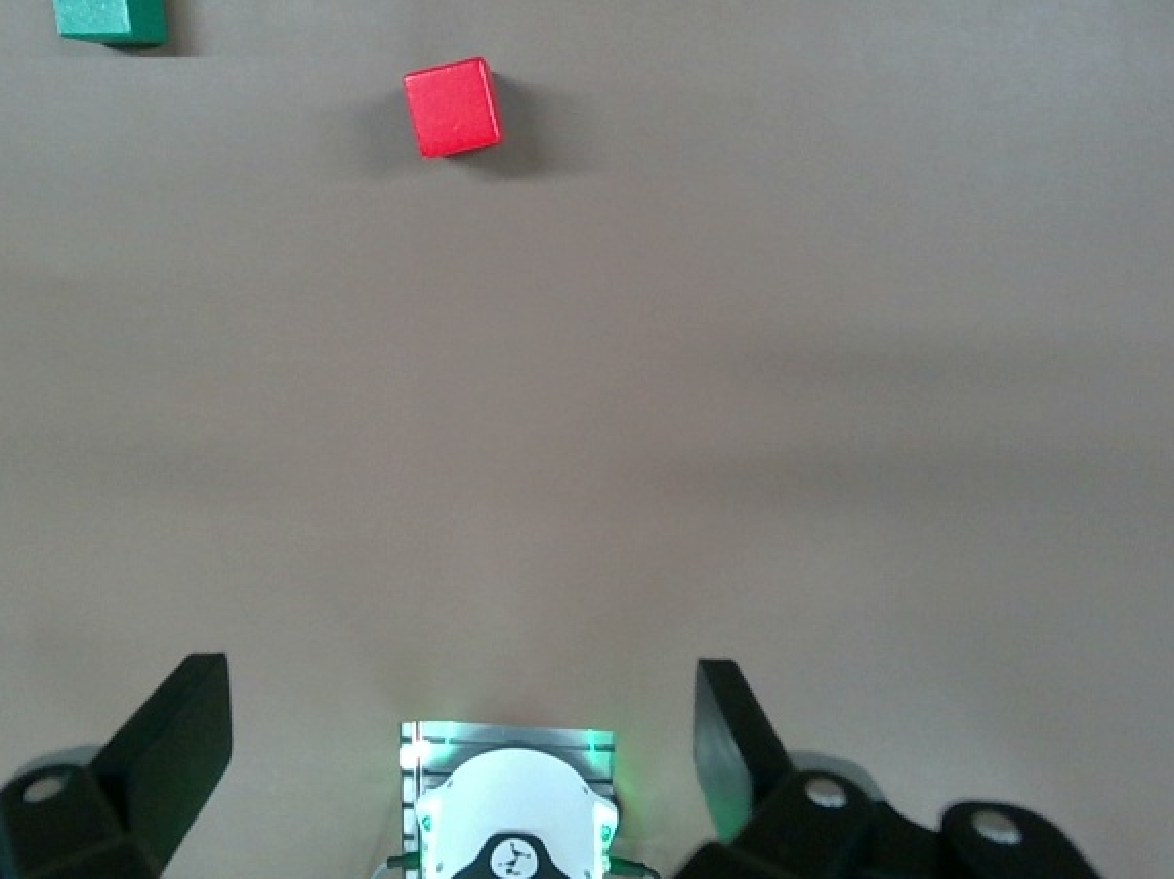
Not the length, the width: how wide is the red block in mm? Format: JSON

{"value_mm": 53}

